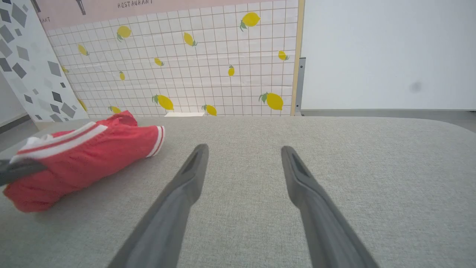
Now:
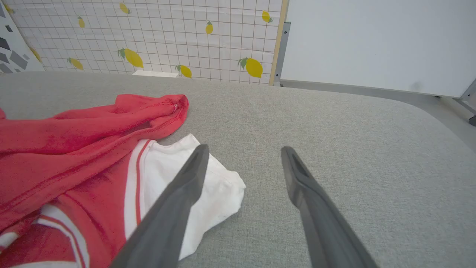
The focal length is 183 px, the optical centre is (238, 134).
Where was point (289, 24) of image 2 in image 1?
[304, 59]
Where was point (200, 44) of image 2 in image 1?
[223, 85]
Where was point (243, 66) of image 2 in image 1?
[264, 100]
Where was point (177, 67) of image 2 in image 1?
[203, 107]
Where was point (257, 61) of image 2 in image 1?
[277, 95]
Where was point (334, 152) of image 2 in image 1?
[373, 175]
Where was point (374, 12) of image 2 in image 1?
[386, 39]
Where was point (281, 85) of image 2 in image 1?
[302, 114]
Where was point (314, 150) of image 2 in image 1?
[352, 174]
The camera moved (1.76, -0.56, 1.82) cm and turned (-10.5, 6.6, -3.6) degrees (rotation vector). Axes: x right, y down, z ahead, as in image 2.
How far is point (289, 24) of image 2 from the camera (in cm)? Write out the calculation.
Same point in image 1: (304, 59)
Lens distortion: small
Corrected for the turn = (304, 59) rotated by (10.5, -6.6, 3.6) degrees = (292, 24)
Disparity in x = 292 - 289 = 3 px, too small to triangulate
Depth ~ 86.0 cm
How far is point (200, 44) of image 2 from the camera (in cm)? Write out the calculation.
Same point in image 1: (223, 85)
Lens distortion: small
Corrected for the turn = (223, 85) rotated by (10.5, -6.6, 3.6) degrees = (204, 44)
Disparity in x = 204 - 200 = 4 px, too small to triangulate
Depth ~ 80.1 cm
